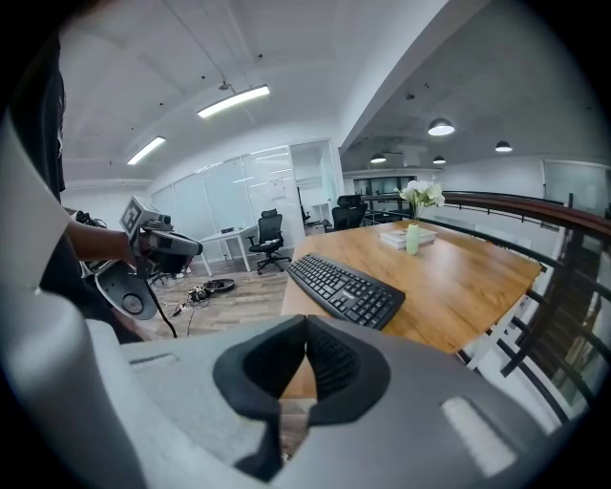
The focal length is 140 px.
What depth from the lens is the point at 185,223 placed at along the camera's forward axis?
10.298 ft

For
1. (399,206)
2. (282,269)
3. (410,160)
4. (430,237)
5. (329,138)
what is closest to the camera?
(430,237)

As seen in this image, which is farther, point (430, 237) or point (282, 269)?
point (282, 269)

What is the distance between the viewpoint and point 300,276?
1.655ft

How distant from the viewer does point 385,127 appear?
3283mm

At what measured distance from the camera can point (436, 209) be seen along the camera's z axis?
202.24 inches

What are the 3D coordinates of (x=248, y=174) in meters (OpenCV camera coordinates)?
(-1.301, -1.560, 2.920)

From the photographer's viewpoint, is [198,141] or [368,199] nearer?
[368,199]

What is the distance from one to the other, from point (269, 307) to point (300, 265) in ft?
4.02

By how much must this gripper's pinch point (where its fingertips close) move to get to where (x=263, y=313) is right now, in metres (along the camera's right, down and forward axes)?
(-0.455, 0.709, 1.328)

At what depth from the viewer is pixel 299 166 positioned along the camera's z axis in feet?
12.05

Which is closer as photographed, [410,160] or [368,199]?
[368,199]

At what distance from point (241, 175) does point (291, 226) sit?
166.9 centimetres

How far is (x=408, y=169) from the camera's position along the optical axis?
4.55 meters

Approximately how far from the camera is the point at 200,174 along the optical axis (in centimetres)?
285.0

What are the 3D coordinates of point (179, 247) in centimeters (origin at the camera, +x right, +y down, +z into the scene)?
(-24.8, 0.8, 22.7)

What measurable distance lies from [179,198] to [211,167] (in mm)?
1239

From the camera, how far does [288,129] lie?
261.5 cm

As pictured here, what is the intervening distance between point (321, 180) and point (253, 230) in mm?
2457

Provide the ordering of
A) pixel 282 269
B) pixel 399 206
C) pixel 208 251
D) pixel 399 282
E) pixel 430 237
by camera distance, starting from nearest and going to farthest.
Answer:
pixel 399 282 < pixel 430 237 < pixel 282 269 < pixel 208 251 < pixel 399 206

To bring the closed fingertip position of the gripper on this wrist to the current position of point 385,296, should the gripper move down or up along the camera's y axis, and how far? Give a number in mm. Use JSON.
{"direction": "down", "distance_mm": 70}

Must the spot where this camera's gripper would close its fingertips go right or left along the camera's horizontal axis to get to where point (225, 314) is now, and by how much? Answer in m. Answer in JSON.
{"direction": "left", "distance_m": 0.932}

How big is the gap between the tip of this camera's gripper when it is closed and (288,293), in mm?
365

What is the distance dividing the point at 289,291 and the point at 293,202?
2862 millimetres

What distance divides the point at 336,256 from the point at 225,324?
142.7 cm

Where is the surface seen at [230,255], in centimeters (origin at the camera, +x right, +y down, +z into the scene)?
(-190.5, 29.8, 334.9)

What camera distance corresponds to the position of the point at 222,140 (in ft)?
8.62
